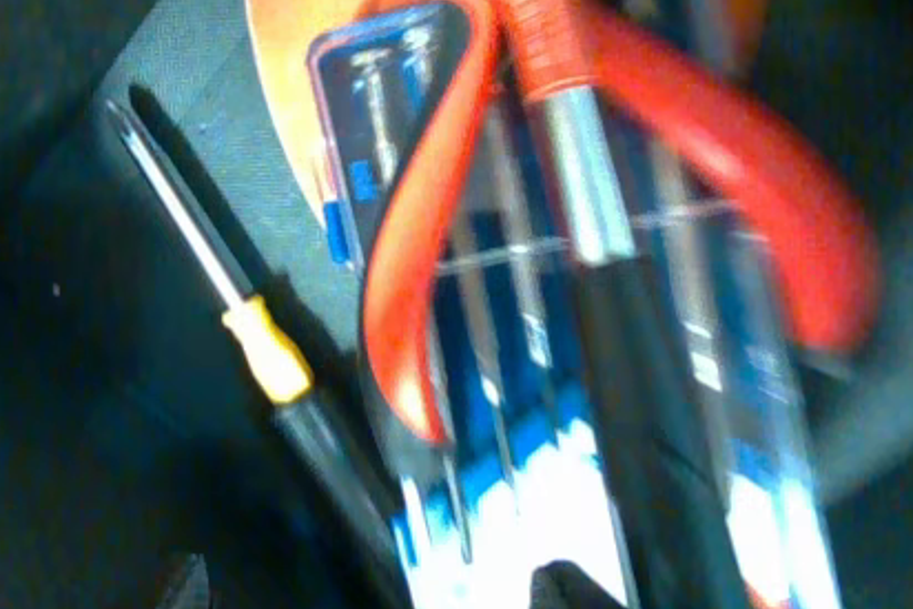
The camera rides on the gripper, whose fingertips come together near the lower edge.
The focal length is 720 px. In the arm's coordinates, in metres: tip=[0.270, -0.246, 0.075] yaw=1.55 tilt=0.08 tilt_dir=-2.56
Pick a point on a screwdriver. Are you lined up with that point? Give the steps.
Screwdriver: pixel (311, 421)
Spot straight below the gripper: (388, 353)
Offset right in the picture ~ -0.018 m
Offset up in the picture ~ -0.011 m
Picture right, in the arm's axes = (cos(yaw), sin(yaw)) = (cos(1.55), sin(1.55)) = (0.021, 1.000)
Picture up, in the arm's axes = (-sin(yaw), cos(yaw)) = (-1.000, 0.021)
Move = offset right * picture right + offset up * picture up = -0.018 * (0.021, 1.000) + (-0.011) * (-1.000, 0.021) = (0.011, -0.018) m
Target = tip + move = (0.270, -0.246) + (0.011, -0.018) = (0.281, -0.264) m
Distance to move = sqrt(0.011**2 + (-0.018)**2) = 0.021 m
Lined up (within 0.02 m)? 0.021 >= 0.02, so no
